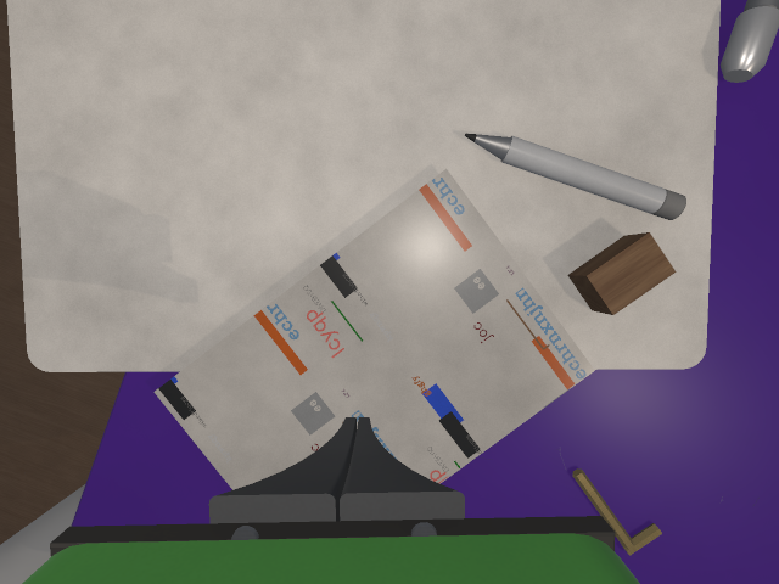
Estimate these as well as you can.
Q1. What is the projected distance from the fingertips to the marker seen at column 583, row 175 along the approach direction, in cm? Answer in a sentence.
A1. The remaining forward travel before the fingers are even with the marker seen at column 583, row 175 is 10.0 cm.

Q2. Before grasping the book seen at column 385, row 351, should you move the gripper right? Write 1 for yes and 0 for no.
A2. 1

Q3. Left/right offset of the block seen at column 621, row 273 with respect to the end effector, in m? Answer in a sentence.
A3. Relative to the jaws, the side-to-side position of the block seen at column 621, row 273 is 0.142 m to the right.

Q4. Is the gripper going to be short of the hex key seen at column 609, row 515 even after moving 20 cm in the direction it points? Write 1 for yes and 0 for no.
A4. 0

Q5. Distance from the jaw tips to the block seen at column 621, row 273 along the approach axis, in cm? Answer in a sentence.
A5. The remaining forward travel before the fingers are even with the block seen at column 621, row 273 is 8.8 cm.

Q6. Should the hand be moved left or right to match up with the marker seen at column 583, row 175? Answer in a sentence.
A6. To center on the marker seen at column 583, row 175, the arm must translate right.

